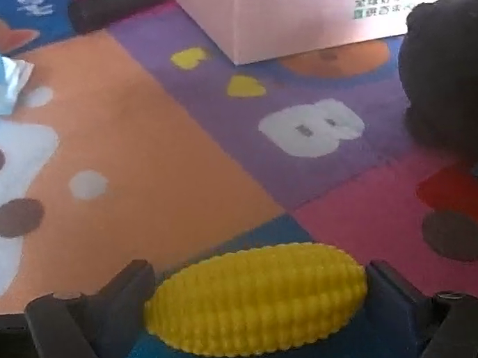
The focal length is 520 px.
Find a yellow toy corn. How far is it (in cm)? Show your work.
Location: (255, 302)
Edges: (246, 249), (265, 354)
Size in pixels = sqrt((265 - 246)^2 + (354 - 249)^2) = 107 px
True size: about 2.9 cm
Depth = focal length * true size / size in pixels = 520 * 2.9 / 107 = 14.1 cm
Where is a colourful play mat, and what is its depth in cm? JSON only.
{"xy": [130, 131], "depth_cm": 23.8}
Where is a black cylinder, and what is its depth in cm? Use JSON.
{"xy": [120, 5], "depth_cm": 32.3}
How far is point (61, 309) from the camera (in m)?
0.09
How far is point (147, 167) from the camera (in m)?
0.22
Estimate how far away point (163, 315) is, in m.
0.13
